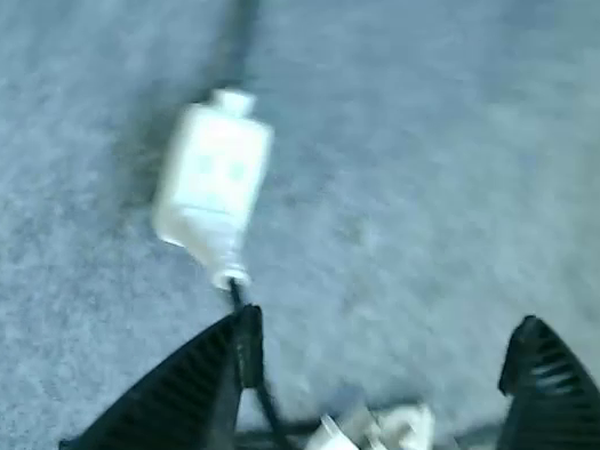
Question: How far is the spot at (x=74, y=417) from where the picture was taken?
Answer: 8.7 inches

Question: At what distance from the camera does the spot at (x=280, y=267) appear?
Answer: 8.6 inches

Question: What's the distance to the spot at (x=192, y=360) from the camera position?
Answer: 4.2 inches

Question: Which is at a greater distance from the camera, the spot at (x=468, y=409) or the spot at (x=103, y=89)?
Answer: the spot at (x=468, y=409)

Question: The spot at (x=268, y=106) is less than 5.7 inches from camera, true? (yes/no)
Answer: no

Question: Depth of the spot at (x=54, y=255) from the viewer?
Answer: 8.0 inches

